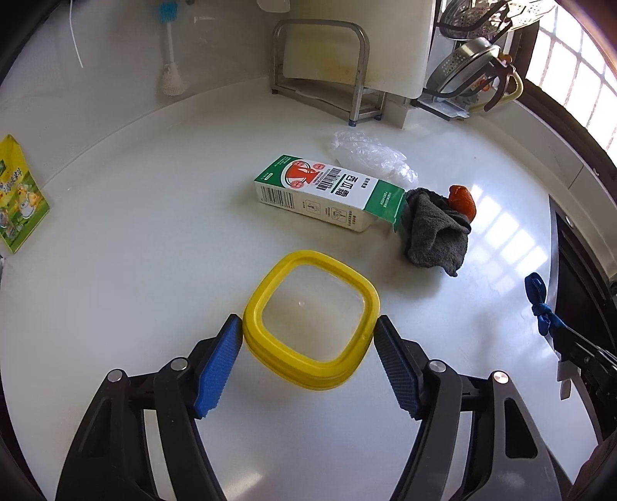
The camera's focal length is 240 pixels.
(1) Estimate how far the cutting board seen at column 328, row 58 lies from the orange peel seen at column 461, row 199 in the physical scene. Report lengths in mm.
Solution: roughly 293 millimetres
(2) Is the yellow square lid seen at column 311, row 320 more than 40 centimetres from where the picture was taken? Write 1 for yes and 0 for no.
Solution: 0
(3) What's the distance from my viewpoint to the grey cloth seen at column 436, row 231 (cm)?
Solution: roughly 14.5 centimetres
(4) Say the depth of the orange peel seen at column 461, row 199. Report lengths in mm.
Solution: roughly 188 millimetres
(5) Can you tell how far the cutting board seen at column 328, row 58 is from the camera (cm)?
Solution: roughly 27.1 centimetres
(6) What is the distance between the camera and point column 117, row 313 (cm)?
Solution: roughly 14.1 centimetres
